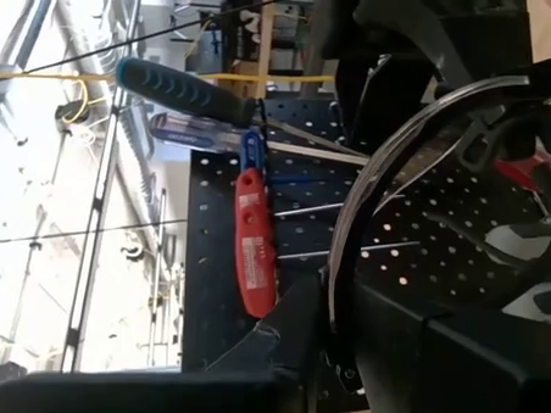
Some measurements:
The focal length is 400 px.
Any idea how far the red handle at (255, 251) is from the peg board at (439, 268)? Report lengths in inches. 5.5
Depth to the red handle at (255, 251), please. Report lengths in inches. 10.5
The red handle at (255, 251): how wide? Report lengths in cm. 2.4
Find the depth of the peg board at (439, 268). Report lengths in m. 0.300
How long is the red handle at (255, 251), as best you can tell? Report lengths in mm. 112
